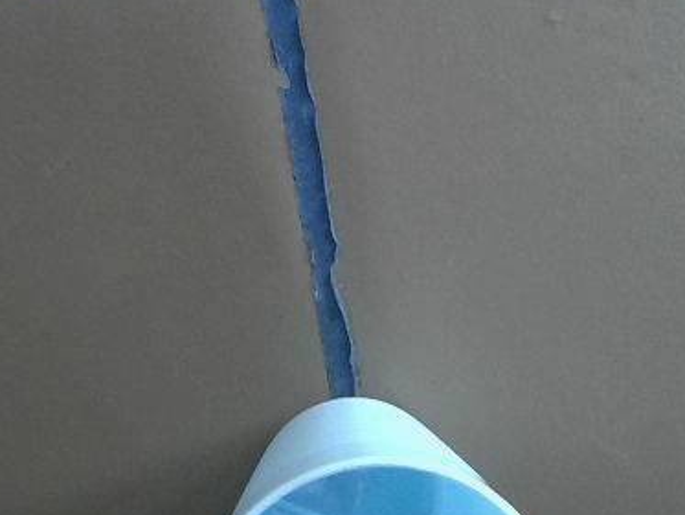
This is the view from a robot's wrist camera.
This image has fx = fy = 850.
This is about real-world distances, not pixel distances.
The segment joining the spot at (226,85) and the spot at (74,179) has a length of 5.3 centimeters.
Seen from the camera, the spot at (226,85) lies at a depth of 24.6 centimeters.
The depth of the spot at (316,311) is 25.6 centimeters.
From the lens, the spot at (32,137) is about 24.5 centimeters away.
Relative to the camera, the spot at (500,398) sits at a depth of 26.2 centimeters.
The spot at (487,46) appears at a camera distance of 24.9 centimeters.
